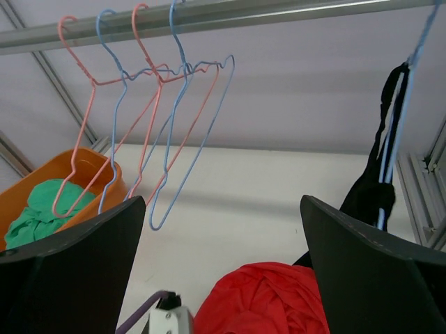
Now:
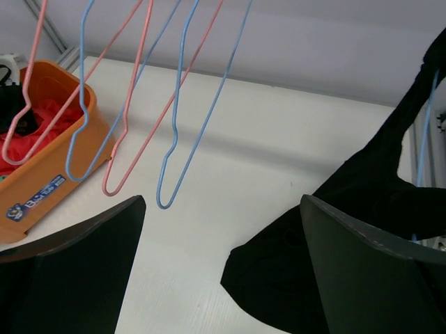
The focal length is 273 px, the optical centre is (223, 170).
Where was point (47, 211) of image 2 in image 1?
hidden
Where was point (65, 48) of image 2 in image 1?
[96, 139]
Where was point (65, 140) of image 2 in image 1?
[95, 205]
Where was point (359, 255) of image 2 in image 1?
on the gripper
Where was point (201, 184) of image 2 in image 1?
[213, 238]
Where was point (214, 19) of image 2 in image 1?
[215, 103]
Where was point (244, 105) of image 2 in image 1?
[247, 168]
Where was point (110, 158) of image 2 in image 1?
hidden
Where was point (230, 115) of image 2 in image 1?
[235, 177]
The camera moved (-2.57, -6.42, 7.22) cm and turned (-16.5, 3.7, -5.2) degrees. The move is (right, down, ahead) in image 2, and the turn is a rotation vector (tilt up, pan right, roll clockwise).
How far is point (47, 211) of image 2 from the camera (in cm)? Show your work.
Same point in image 1: hidden, so can't triangulate
Estimated depth: about 58.7 cm
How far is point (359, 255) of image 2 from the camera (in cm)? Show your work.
Same point in image 1: it moves with the camera, so can't triangulate
Estimated depth: about 8.6 cm
